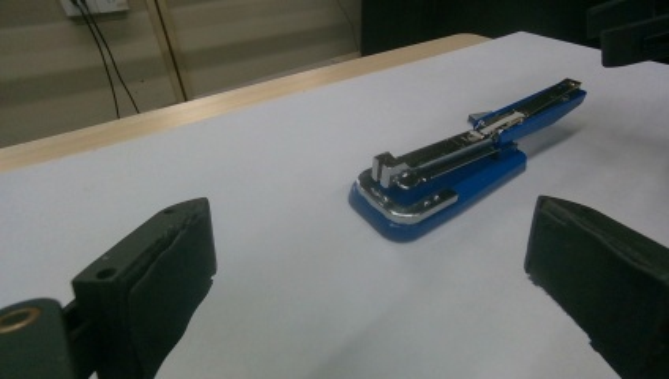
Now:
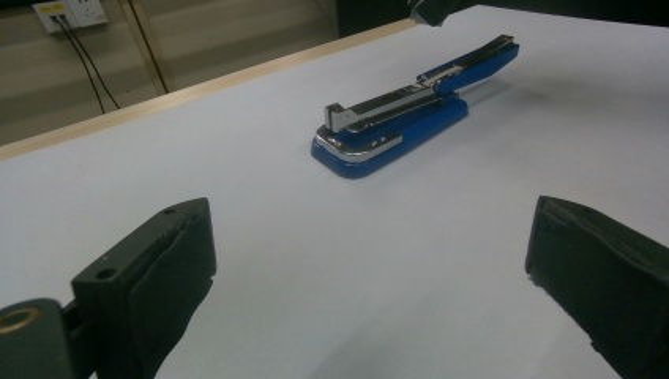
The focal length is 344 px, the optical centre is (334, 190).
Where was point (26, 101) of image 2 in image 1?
[38, 84]
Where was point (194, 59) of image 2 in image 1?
[212, 53]
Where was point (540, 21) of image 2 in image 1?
[592, 57]
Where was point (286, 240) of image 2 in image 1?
[322, 322]
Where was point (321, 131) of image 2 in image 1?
[363, 178]
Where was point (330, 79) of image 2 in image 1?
[366, 106]
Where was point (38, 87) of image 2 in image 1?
[52, 70]
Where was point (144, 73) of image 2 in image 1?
[160, 63]
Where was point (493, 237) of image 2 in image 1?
[574, 346]
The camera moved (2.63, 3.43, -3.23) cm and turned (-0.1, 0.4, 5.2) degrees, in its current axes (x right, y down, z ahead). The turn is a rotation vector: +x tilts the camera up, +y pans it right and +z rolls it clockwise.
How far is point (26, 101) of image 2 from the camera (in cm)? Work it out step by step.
Same point in image 1: (38, 84)
Lens distortion: small
Without the rotation = (38, 84) rotated by (0.1, -0.4, -5.2) degrees = (25, 110)
Parallax in y = 110 - 101 = 9 px, too small to triangulate
Estimated depth: about 107.4 cm
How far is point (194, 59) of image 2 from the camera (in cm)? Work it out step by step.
Same point in image 1: (212, 53)
Lens distortion: small
Without the rotation = (212, 53) rotated by (0.1, -0.4, -5.2) degrees = (197, 64)
Parallax in y = 64 - 59 = 5 px, too small to triangulate
Estimated depth: about 137.7 cm
